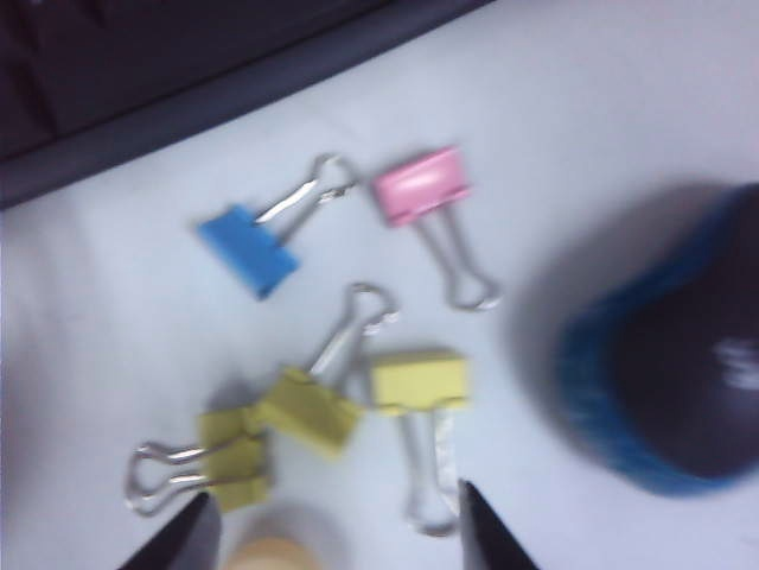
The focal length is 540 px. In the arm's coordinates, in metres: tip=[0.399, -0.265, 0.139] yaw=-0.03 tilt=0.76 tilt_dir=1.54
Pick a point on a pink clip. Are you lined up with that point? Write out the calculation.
Pink clip: pixel (428, 183)
Going straight down, the gripper lands at: (354, 474)
Gap right in the image: about 0.020 m
Gap up in the image: about 0.083 m
Image right, in the arm's axes = (cos(yaw), sin(yaw)) = (cos(-0.03), sin(-0.03)) = (1.000, -0.030)
Image up, in the arm's axes = (-sin(yaw), cos(yaw)) = (0.030, 1.000)
Move = gap right * image right + gap up * image up = 0.020 * (1.000, -0.030) + 0.083 * (0.030, 1.000) = (0.022, 0.082) m
Goal = tip + move = (0.399, -0.265) + (0.022, 0.082) = (0.421, -0.183) m
Distance to move = sqrt(0.022^2 + 0.082^2) = 0.085 m
Lined up (within 0.02 m)? 0.085 >= 0.02, so no
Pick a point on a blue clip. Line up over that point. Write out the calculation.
Blue clip: pixel (252, 249)
Going straight down, the gripper lands at: (354, 474)
Gap right in the image: about -0.032 m
Gap up in the image: about 0.061 m
Image right, in the arm's axes = (cos(yaw), sin(yaw)) = (cos(-0.03), sin(-0.03)) = (1.000, -0.030)
Image up, in the arm's axes = (-sin(yaw), cos(yaw)) = (0.030, 1.000)
Move = gap right * image right + gap up * image up = -0.032 * (1.000, -0.030) + 0.061 * (0.030, 1.000) = (-0.030, 0.062) m
Goal = tip + move = (0.399, -0.265) + (-0.030, 0.062) = (0.369, -0.203) m
Distance to move = sqrt((-0.030)^2 + 0.062^2) = 0.069 m
Lined up to begin with (within 0.02 m)? 0.069 >= 0.02, so no
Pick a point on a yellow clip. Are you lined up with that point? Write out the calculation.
Yellow clip: pixel (412, 380)
Going straight down, the gripper lands at: (354, 474)
Gap right in the image: about 0.015 m
Gap up in the image: about 0.025 m
Image right, in the arm's axes = (cos(yaw), sin(yaw)) = (cos(-0.03), sin(-0.03)) = (1.000, -0.030)
Image up, in the arm's axes = (-sin(yaw), cos(yaw)) = (0.030, 1.000)
Move = gap right * image right + gap up * image up = 0.015 * (1.000, -0.030) + 0.025 * (0.030, 1.000) = (0.016, 0.025) m
Goal = tip + move = (0.399, -0.265) + (0.016, 0.025) = (0.415, -0.240) m
Distance to move = sqrt(0.016^2 + 0.025^2) = 0.030 m
Lined up (within 0.02 m)? 0.030 >= 0.02, so no
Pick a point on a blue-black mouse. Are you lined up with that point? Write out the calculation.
Blue-black mouse: pixel (659, 356)
Going straight down, the gripper lands at: (354, 474)
Gap right in the image: about 0.072 m
Gap up in the image: about 0.030 m
Image right, in the arm's axes = (cos(yaw), sin(yaw)) = (cos(-0.03), sin(-0.03)) = (1.000, -0.030)
Image up, in the arm's axes = (-sin(yaw), cos(yaw)) = (0.030, 1.000)
Move = gap right * image right + gap up * image up = 0.072 * (1.000, -0.030) + 0.030 * (0.030, 1.000) = (0.073, 0.028) m
Goal = tip + move = (0.399, -0.265) + (0.073, 0.028) = (0.472, -0.237) m
Distance to move = sqrt(0.073^2 + 0.028^2) = 0.078 m
Lined up (within 0.02 m)? 0.078 >= 0.02, so no
